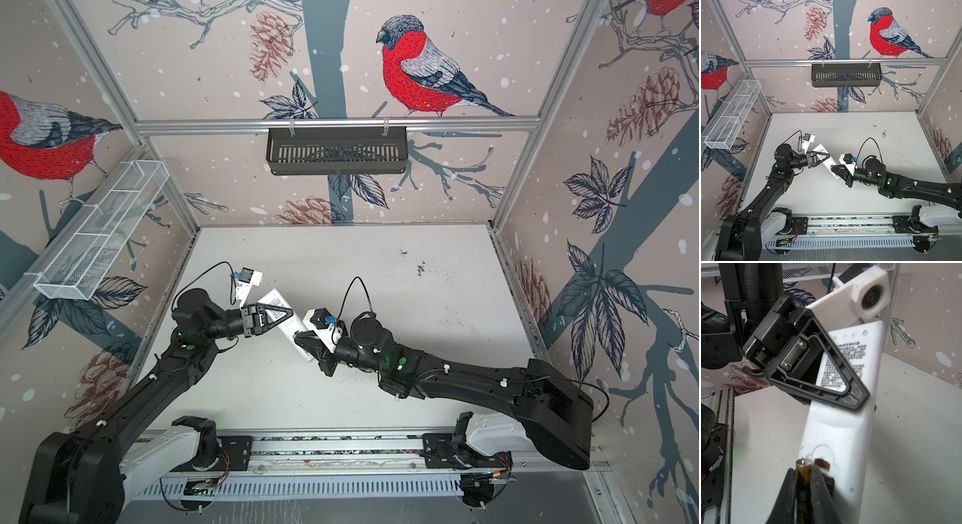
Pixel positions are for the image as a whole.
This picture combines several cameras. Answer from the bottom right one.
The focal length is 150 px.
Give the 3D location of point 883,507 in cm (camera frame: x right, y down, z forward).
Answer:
(8.7, 18.7, 28.2)

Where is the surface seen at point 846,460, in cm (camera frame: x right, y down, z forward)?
(0.8, 3.8, 9.4)

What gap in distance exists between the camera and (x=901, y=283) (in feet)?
2.143

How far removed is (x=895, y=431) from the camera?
0.411 m

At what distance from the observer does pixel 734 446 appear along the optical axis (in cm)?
34.5

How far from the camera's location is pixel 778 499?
66 millimetres

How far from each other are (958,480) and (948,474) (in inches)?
0.60

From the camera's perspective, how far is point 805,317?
0.397ft

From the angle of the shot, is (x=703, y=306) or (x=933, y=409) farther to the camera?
(x=933, y=409)

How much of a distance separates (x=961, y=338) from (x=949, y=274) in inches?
7.58

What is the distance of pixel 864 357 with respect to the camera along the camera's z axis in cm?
11.5

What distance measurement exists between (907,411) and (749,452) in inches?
17.54

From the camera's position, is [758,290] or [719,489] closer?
[758,290]

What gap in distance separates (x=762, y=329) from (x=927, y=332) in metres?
0.681

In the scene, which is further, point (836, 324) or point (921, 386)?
point (921, 386)

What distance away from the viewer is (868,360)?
0.369 feet

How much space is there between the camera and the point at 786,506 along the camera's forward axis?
2.43 inches
